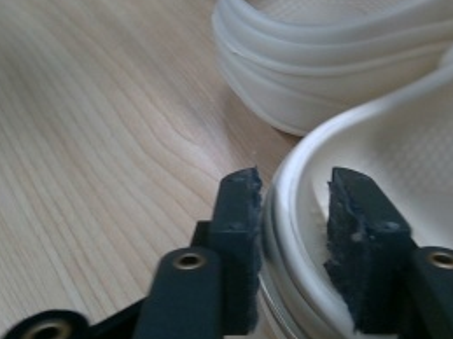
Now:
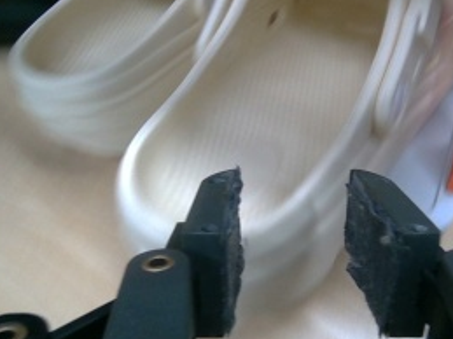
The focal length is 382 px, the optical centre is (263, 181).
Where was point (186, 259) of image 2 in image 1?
on the gripper
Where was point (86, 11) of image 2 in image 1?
out of view
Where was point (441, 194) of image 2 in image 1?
out of view
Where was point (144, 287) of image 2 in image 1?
on the gripper
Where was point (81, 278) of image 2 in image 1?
hidden
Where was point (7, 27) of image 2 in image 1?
out of view
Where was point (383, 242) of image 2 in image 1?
on the gripper
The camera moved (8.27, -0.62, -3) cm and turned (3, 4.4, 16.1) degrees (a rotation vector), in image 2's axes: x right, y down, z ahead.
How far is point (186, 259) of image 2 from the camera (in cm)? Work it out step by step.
In image 1: it moves with the camera, so can't triangulate
Depth: about 7.6 cm
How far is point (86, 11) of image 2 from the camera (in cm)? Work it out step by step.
In image 1: out of view, so can't triangulate
Depth: about 21.0 cm
